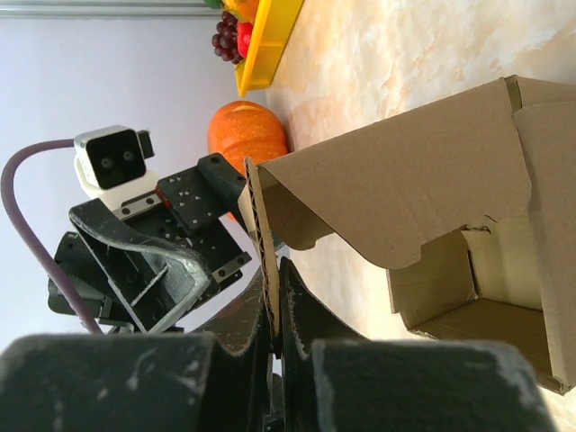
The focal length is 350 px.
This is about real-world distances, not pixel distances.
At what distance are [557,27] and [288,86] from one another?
46.8cm

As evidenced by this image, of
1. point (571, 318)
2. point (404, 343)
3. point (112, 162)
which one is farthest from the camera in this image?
point (112, 162)

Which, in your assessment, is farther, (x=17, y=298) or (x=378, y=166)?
(x=17, y=298)

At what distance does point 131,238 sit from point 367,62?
0.268 m

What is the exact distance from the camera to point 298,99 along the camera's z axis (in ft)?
1.815

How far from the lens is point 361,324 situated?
0.436 m

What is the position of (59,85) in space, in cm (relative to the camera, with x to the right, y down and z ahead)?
(-46.0, -27.0, 70.3)

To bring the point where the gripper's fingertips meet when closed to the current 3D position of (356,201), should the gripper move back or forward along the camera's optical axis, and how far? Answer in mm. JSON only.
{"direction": "back", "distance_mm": 19}

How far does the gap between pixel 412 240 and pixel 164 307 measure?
16.2 centimetres

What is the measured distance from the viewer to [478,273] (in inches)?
9.11

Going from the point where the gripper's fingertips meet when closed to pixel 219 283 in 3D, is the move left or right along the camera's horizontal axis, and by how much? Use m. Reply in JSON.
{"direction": "left", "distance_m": 0.047}

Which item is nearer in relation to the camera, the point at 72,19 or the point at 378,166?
the point at 378,166

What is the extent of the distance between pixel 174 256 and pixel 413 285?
0.480ft

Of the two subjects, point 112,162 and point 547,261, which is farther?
point 112,162

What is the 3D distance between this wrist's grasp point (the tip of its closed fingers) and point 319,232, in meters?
0.046

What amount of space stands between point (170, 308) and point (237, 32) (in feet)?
1.814

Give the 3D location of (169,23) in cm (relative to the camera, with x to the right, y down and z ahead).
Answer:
(-25.8, -42.6, 76.2)

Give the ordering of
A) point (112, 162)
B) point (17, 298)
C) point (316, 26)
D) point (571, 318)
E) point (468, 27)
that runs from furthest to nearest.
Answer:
point (17, 298) > point (316, 26) > point (112, 162) > point (468, 27) > point (571, 318)

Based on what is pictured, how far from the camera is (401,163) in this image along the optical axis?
134mm

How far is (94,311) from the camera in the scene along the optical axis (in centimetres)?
31.4

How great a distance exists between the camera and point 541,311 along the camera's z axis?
7.62 inches

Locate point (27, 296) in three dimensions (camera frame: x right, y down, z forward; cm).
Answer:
(-49.6, 14.8, 66.3)

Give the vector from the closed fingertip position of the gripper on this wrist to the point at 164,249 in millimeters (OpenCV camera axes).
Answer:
(-64, -3, 44)

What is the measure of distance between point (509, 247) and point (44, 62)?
2.812 feet

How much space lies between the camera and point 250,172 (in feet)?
0.421

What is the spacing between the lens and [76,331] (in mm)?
674

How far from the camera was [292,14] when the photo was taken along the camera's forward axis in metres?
0.496
